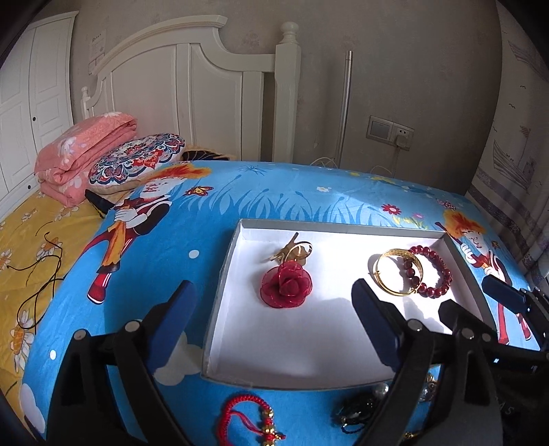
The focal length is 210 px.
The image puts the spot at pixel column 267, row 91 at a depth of 25.2 inches.
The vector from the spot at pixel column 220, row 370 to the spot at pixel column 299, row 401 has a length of 2.6 inches.
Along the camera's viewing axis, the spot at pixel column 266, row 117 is 27.6 inches out.
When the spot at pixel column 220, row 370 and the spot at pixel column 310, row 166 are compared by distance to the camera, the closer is the spot at pixel column 220, row 370.
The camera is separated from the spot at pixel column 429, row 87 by 18.1 inches.
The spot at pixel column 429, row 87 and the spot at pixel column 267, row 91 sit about 23.1 inches from each other.
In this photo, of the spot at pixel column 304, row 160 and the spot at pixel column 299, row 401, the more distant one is the spot at pixel column 304, row 160.
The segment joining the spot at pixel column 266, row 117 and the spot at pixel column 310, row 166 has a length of 16.0 inches.
